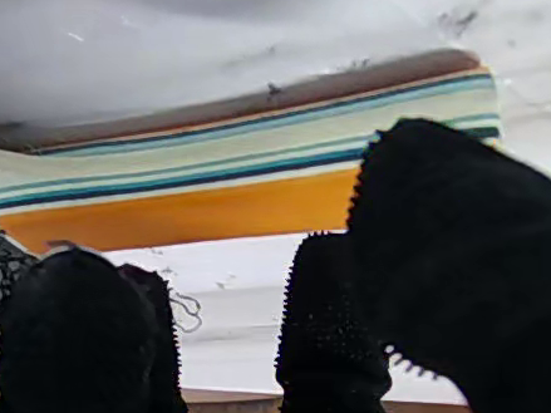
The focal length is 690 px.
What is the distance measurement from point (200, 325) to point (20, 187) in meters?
0.14

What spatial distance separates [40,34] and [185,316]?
15.9 cm

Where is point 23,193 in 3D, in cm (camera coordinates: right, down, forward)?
(-4.9, -0.3, 12.8)

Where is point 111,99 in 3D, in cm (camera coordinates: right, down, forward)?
(-3.0, -1.9, 12.2)

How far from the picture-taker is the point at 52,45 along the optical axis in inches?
4.25

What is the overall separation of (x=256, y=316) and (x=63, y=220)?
0.13 metres

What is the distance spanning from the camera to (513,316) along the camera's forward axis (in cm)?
7.0

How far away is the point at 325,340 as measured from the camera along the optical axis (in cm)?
12.5

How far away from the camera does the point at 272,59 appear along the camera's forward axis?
118 millimetres

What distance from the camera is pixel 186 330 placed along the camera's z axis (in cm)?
26.4

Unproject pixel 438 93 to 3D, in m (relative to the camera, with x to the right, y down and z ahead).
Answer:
(0.026, -0.018, 0.128)

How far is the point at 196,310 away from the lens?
24.3 cm

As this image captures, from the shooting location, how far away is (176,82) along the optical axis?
0.12 metres

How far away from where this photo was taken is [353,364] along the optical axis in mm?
124

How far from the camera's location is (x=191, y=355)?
304 millimetres

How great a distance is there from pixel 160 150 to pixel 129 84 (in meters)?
0.01
